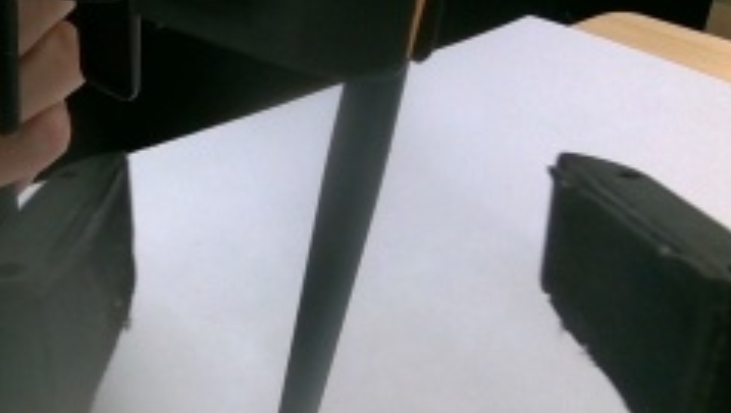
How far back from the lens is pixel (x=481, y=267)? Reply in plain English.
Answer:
It's roughly 34.6 cm from the lens.
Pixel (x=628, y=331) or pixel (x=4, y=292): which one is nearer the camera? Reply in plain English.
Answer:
Pixel (x=4, y=292) is closest.
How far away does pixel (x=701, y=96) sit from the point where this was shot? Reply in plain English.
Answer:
45.7 cm.
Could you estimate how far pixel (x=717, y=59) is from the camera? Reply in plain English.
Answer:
Its depth is about 53.8 cm.
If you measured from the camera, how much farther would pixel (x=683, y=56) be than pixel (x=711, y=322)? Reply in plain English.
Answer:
It's 46.3 cm farther away.
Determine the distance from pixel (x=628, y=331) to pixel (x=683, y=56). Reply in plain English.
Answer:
roughly 51.2 cm
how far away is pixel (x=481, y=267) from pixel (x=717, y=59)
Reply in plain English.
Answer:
Somewhere around 31.9 cm.
